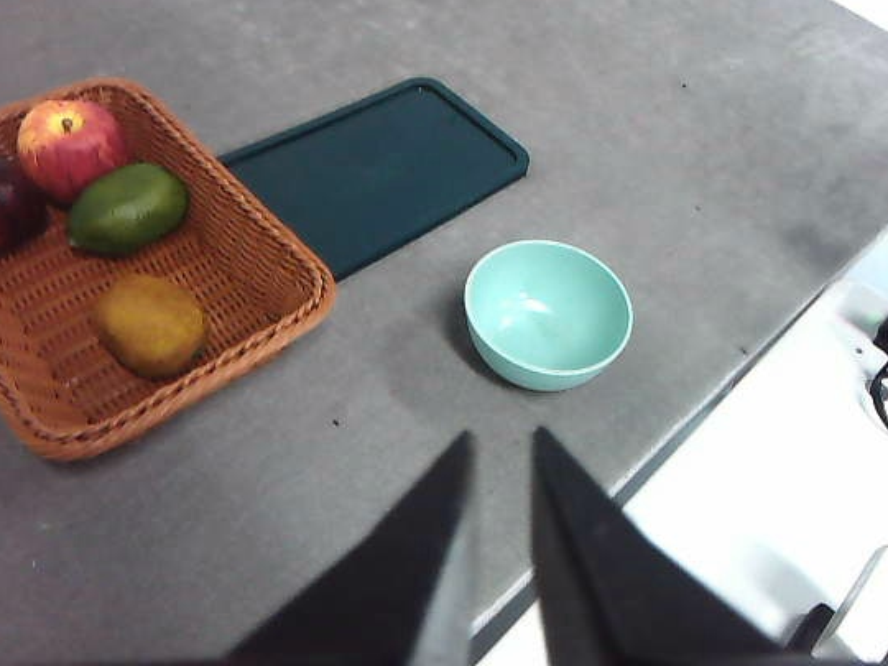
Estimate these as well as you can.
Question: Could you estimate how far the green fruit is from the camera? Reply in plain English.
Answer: 51.5 cm from the camera.

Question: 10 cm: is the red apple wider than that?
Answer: no

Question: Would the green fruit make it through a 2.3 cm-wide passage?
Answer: no

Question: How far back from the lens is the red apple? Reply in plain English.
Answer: Roughly 51.9 cm.

